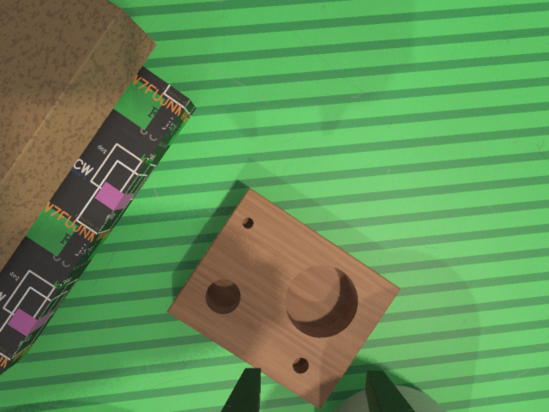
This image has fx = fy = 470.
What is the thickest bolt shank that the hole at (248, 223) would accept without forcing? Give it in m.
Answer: 0.005
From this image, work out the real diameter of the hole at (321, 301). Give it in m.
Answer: 0.031
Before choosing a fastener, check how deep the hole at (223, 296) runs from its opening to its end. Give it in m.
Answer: 0.012
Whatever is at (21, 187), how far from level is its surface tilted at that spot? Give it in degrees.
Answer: 68
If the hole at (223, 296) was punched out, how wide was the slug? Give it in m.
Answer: 0.015
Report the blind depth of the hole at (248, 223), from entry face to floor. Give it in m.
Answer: 0.007
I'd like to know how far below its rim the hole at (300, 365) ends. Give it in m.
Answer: 0.008
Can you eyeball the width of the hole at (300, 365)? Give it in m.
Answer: 0.007
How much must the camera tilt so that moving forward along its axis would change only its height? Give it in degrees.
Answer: 4
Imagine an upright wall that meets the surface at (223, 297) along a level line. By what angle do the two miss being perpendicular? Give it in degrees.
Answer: 0
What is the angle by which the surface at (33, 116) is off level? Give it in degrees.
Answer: 22
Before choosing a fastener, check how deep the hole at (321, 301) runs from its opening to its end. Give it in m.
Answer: 0.015
